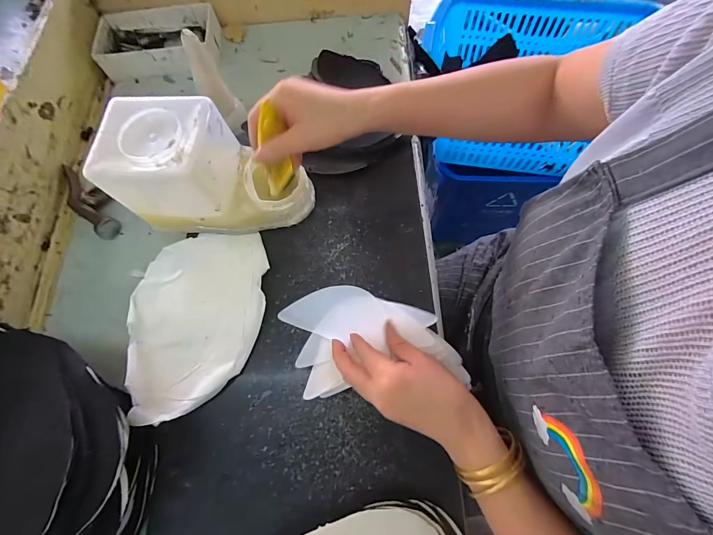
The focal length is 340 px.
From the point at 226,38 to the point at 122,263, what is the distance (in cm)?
43.1

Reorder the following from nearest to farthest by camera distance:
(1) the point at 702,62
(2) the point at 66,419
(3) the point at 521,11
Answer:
(1) the point at 702,62 → (2) the point at 66,419 → (3) the point at 521,11

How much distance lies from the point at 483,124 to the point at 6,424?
539 millimetres

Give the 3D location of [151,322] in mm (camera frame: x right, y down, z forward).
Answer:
(-231, 62, 382)

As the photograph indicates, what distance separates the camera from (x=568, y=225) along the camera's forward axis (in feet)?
0.747

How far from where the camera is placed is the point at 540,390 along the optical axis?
0.741 ft

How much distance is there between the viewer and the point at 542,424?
22.6 cm

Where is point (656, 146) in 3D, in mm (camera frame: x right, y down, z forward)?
(164, -66, 184)

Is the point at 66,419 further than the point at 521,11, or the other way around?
the point at 521,11

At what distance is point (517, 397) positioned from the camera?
0.263 m

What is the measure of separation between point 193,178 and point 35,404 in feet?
0.846

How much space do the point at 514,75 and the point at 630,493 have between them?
1.066ft

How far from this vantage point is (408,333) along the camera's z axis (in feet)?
1.137

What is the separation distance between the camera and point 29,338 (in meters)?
0.357

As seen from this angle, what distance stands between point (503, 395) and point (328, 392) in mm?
157

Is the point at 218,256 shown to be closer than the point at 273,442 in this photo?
No

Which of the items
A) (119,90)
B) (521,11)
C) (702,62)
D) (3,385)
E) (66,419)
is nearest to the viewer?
(702,62)

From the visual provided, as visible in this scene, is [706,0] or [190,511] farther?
[190,511]

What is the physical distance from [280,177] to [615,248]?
0.316 m

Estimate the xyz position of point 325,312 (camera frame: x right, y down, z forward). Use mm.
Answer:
(-34, 50, 377)

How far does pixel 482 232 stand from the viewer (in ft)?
3.777

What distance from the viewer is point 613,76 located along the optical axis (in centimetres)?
24.4

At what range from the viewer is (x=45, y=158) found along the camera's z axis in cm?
47.6
